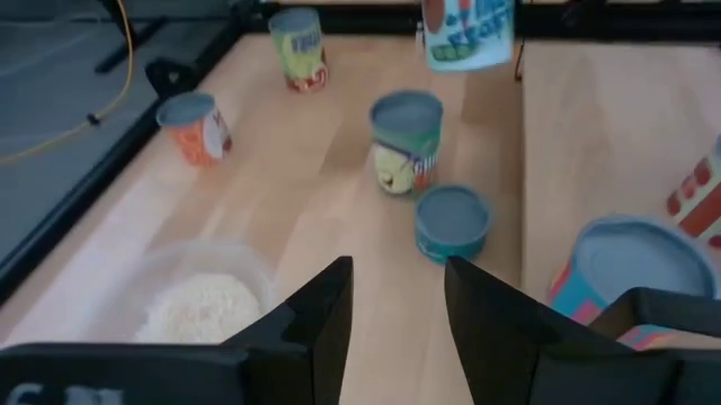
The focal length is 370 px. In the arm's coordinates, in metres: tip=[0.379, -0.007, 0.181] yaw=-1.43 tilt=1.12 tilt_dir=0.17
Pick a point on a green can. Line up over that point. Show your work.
Green can: at (407, 113)
Spot straight below the gripper: below the picture
Error right in the picture ≈ 0.021 m
Error up in the picture ≈ 0.220 m
Picture right, in the arm's axes = (cos(yaw), sin(yaw)) = (cos(-1.43), sin(-1.43)) = (0.140, -0.990)
Picture up, in the arm's axes = (-sin(yaw), cos(yaw)) = (0.990, 0.140)
Move = error right × picture right + error up × picture up = 0.021 × (0.140, -0.990) + 0.220 × (0.990, 0.140) = (0.221, 0.010) m
New position = tip + move = (0.379, -0.007) + (0.221, 0.010) = (0.600, 0.003) m
Length of the move = √(0.221² + 0.010²) = 0.221 m
Lined up already (within 0.02 m)? 0.221 ≥ 0.02, so no
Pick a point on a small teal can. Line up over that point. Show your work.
Small teal can: at (454, 218)
Spot straight below the gripper: below the picture
Error right in the picture ≈ 0.057 m
Error up in the picture ≈ 0.145 m
Picture right, in the arm's axes = (cos(yaw), sin(yaw)) = (cos(-1.43), sin(-1.43)) = (0.140, -0.990)
Picture up, in the arm's axes = (-sin(yaw), cos(yaw)) = (0.990, 0.140)
Move = error right × picture right + error up × picture up = 0.057 × (0.140, -0.990) + 0.145 × (0.990, 0.140) = (0.152, -0.036) m
New position = tip + move = (0.379, -0.007) + (0.152, -0.036) = (0.531, -0.043) m
Length of the move = √(0.152² + (-0.036)²) = 0.156 m
Lined up already (within 0.02 m)? 0.156 ≥ 0.02, so no
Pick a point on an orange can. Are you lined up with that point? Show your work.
Orange can: at (188, 116)
Spot straight below the gripper: below the picture
Error right in the picture ≈ -0.216 m
Error up in the picture ≈ 0.289 m
Picture right, in the arm's axes = (cos(yaw), sin(yaw)) = (cos(-1.43), sin(-1.43)) = (0.140, -0.990)
Picture up, in the arm's axes = (-sin(yaw), cos(yaw)) = (0.990, 0.140)
Move = error right × picture right + error up × picture up = -0.216 × (0.140, -0.990) + 0.289 × (0.990, 0.140) = (0.256, 0.254) m
New position = tip + move = (0.379, -0.007) + (0.256, 0.254) = (0.635, 0.247) m
Length of the move = √(0.256² + 0.254²) = 0.361 m
Lined up (within 0.02 m)? 0.361 ≥ 0.02, so no
